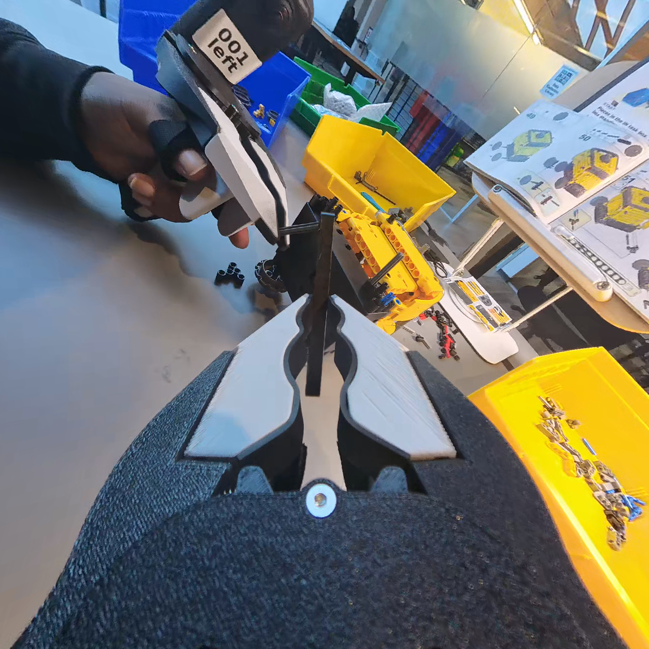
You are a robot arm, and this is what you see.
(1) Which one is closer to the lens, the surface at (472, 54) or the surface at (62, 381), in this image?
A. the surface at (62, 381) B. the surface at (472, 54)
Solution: A.
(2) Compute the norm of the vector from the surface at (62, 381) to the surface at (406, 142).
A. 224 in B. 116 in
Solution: A.
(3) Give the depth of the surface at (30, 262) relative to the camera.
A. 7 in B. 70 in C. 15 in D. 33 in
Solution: A.
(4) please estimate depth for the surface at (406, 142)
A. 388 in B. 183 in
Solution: B.
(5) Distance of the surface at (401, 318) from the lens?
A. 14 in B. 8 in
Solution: B.
